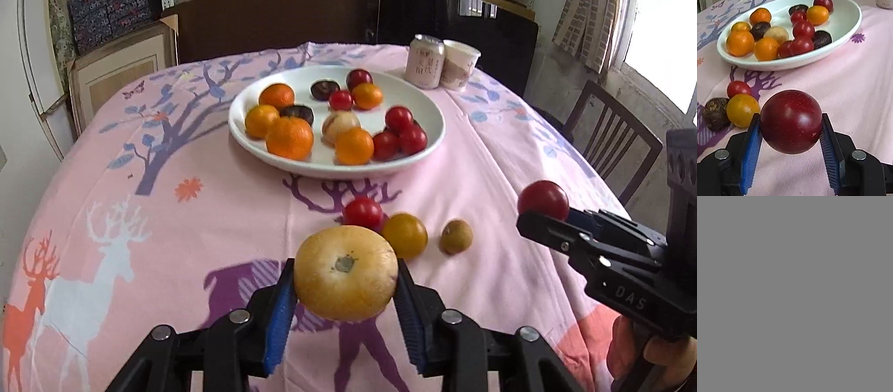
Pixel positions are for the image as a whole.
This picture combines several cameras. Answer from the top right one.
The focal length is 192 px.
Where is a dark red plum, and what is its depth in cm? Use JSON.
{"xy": [790, 121], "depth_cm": 9.5}
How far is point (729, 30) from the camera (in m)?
0.359
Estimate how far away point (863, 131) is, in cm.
16.6
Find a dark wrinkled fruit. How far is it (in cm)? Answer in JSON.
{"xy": [716, 110], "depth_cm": 21.0}
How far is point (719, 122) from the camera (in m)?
0.202
